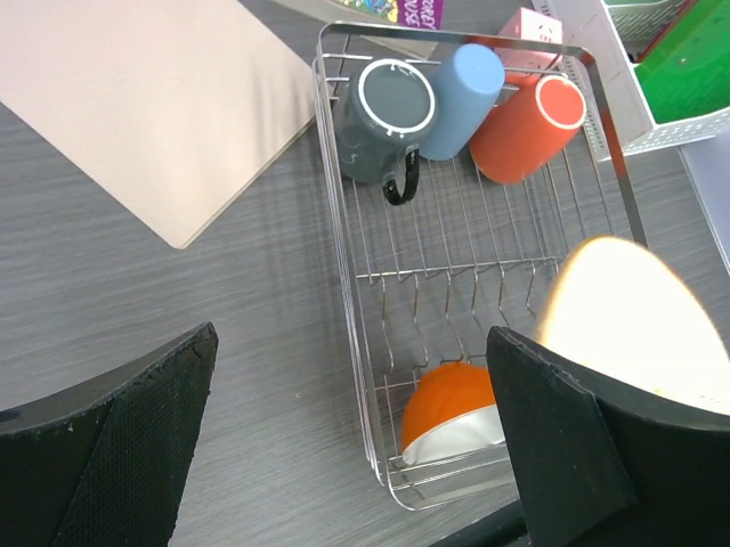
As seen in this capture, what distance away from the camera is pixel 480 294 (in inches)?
19.63

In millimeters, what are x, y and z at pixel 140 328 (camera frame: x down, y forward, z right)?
(46, 387, -196)

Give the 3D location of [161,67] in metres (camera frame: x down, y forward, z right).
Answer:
(-0.204, 0.433, -0.200)

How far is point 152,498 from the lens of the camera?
10.1cm

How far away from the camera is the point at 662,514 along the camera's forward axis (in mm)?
68

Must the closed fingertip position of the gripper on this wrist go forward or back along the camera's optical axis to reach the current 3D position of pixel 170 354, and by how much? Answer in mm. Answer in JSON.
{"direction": "back", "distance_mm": 37}

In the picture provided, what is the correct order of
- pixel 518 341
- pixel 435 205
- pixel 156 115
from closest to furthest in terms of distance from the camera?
pixel 518 341, pixel 156 115, pixel 435 205

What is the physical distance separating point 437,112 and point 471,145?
96 mm

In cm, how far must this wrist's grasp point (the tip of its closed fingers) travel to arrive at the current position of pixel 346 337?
29.5

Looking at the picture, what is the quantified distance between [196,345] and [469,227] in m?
0.426

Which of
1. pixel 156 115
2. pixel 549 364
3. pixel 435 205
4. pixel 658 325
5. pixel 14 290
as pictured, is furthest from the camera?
pixel 435 205

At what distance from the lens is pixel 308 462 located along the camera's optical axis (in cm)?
40.6

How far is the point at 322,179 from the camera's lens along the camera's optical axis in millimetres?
471

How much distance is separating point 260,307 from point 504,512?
1.060ft

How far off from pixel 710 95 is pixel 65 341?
77.4 centimetres

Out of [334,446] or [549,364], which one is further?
[334,446]

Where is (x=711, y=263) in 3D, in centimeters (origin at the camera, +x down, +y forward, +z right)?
(-1.7, 62.2, 48.5)

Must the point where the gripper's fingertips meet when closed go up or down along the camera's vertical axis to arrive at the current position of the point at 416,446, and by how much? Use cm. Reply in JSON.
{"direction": "down", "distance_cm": 11.3}

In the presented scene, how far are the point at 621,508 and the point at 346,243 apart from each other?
1.025 ft

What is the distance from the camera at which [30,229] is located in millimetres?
378

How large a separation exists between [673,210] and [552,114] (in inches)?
13.23

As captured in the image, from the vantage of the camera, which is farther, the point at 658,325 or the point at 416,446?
the point at 416,446

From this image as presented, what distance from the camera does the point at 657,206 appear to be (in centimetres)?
61.3

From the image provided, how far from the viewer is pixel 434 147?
46.2 centimetres

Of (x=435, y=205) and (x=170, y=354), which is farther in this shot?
(x=435, y=205)

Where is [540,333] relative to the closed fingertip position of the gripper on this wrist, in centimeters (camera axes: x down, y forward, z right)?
(0.3, 1.8, 6.9)

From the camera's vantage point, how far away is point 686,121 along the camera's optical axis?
0.537 m
